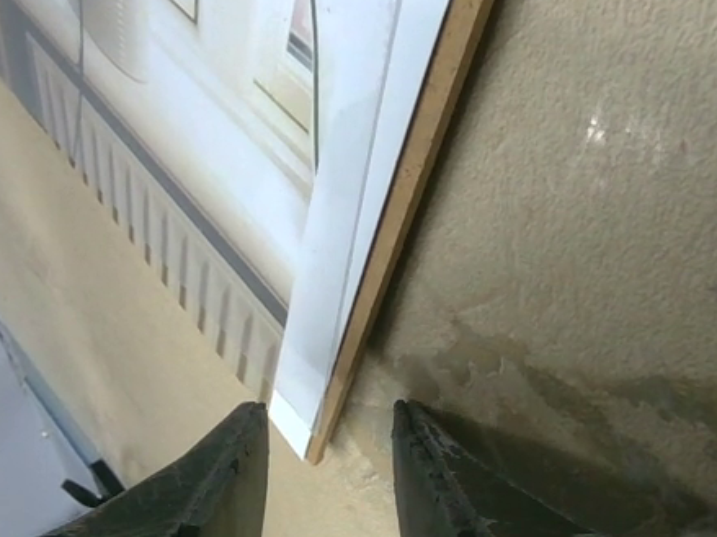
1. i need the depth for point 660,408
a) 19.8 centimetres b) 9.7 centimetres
b)
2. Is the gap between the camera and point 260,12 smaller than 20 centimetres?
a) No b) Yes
b)
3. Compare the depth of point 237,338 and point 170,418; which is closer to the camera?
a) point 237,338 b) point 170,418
a)
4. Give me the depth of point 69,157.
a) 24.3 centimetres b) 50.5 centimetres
a)
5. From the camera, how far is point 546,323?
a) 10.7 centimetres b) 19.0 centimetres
a)
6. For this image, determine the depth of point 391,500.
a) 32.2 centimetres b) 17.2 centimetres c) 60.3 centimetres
b)
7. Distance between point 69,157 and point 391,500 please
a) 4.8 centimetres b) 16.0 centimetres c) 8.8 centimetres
b)
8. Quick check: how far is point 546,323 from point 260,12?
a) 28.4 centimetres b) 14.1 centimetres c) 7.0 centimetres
c)
